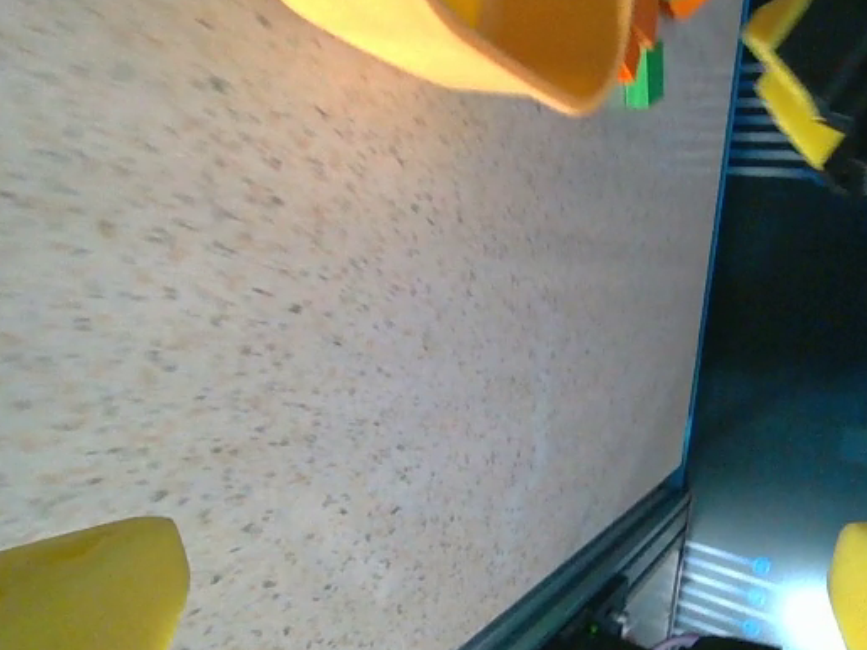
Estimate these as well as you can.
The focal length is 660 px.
the orange tub at 396,29 forward separation from the gripper tips along the gripper's axis ... 12.3 centimetres
the orange tub at 396,29 side relative to gripper (left/right) ... left
gripper-frame vertical shift to the orange tub at 396,29 ... up by 6.1 centimetres
